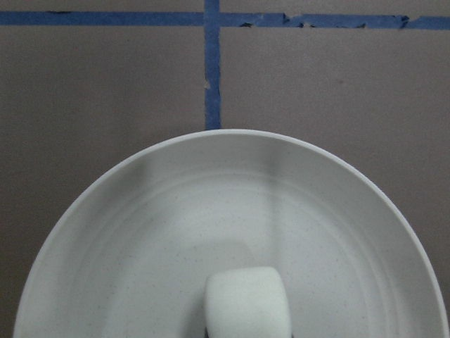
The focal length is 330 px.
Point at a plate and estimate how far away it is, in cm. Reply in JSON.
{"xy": [204, 203], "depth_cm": 18.1}
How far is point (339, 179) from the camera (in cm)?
17.1
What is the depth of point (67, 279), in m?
0.16
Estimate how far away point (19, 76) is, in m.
0.20
